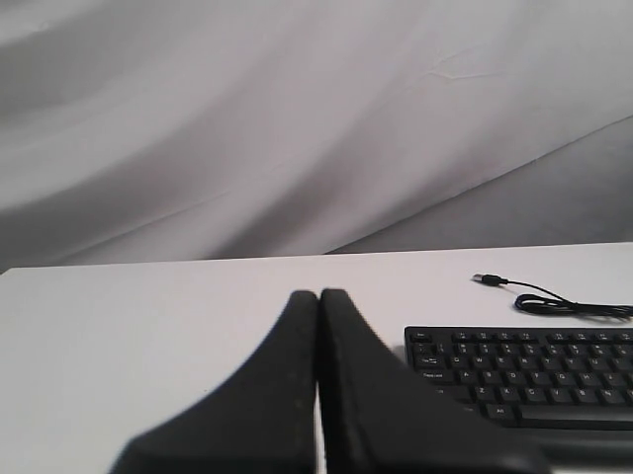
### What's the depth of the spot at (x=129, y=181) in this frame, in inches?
29 inches

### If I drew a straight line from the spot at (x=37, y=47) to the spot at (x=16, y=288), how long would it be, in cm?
32 centimeters

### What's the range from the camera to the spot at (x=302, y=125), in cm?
67 centimeters

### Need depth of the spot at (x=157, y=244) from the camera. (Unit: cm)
78 centimeters

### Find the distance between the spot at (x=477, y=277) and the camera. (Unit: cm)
49 centimeters

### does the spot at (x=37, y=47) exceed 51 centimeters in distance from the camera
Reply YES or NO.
YES

